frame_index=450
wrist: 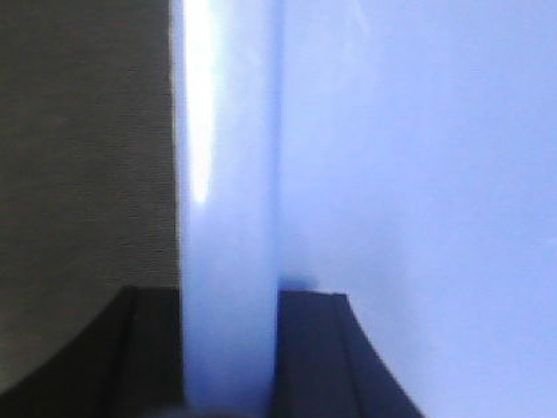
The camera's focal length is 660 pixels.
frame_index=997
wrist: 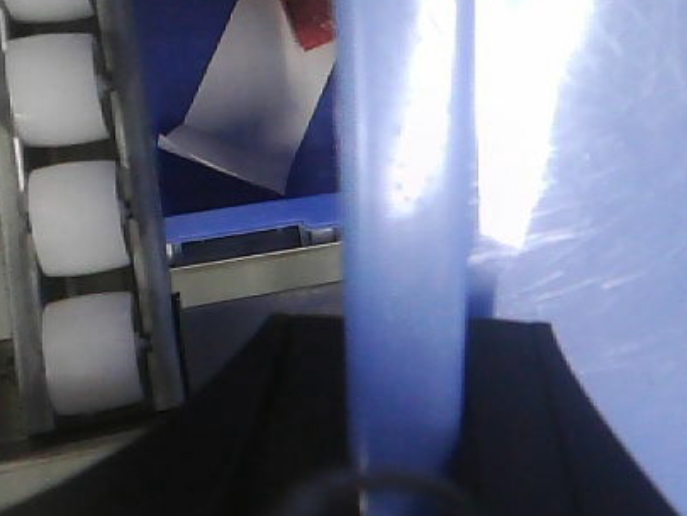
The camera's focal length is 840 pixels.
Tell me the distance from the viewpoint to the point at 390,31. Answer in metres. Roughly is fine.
0.08 m.

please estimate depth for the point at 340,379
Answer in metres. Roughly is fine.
0.10 m.

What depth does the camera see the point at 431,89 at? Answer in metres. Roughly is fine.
0.08 m.

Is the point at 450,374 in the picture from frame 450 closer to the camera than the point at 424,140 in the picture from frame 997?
Nope.

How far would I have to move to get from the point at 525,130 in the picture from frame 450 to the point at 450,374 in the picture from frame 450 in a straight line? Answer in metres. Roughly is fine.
0.06 m.

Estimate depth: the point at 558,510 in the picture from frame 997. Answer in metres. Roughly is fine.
0.07 m.

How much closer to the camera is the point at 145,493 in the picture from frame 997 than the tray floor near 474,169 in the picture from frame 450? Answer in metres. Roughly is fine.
0.07 m.

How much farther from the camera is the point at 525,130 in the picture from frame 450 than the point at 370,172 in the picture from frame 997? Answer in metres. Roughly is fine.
0.06 m.

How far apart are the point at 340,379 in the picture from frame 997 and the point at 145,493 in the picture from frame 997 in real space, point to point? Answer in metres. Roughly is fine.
0.03 m.

